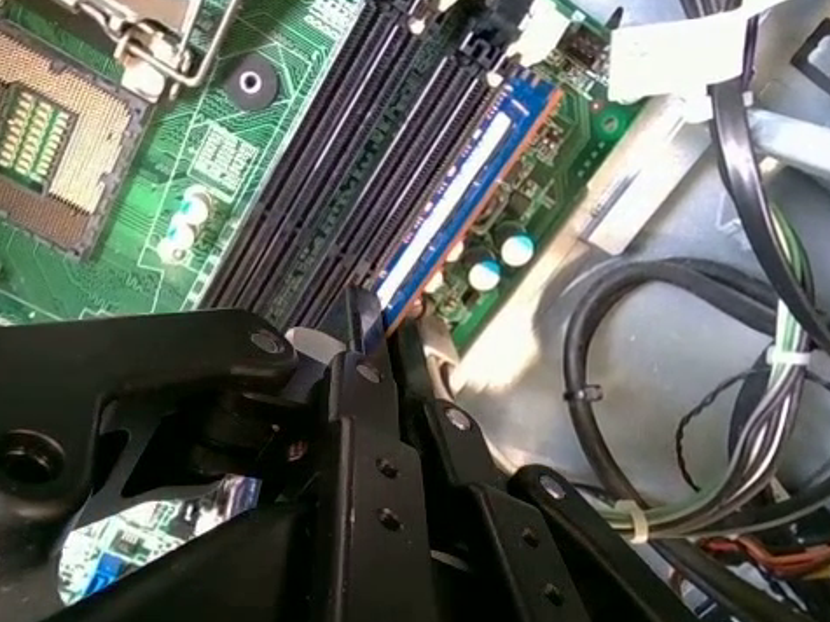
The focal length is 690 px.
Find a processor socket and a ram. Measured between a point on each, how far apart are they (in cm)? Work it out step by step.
Processor socket: pixel (30, 130), depth: about 15.7 cm
Ram: pixel (456, 208), depth: about 14.9 cm
Gap across the image: about 9.8 cm
Depth gap = 15.7 - 14.9 = 0.8 cm
Distance = sqrt(gap across the image^2 + depth gap^2) = sqrt(9.8^2 + 0.8^2) = 9.8 cm
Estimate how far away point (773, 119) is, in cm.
13.4
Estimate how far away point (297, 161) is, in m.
0.16
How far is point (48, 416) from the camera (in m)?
0.07
